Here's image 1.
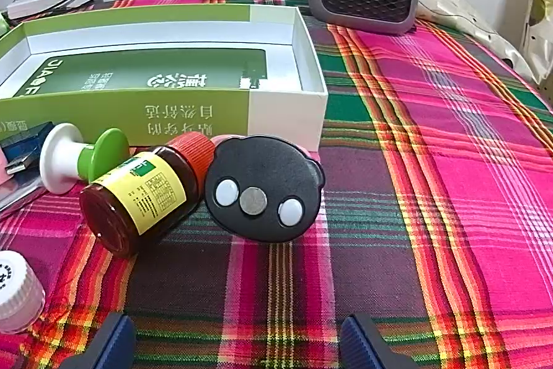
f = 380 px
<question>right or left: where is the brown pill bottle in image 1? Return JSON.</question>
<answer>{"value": "left"}</answer>
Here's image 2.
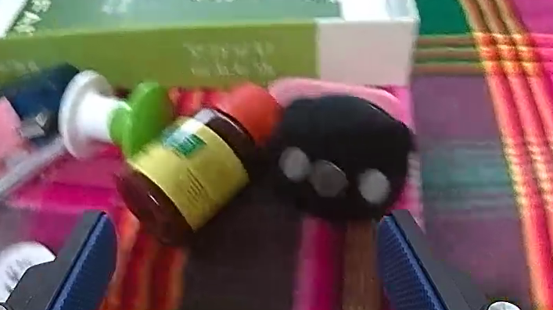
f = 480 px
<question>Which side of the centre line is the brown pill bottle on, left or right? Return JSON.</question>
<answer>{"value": "left"}</answer>
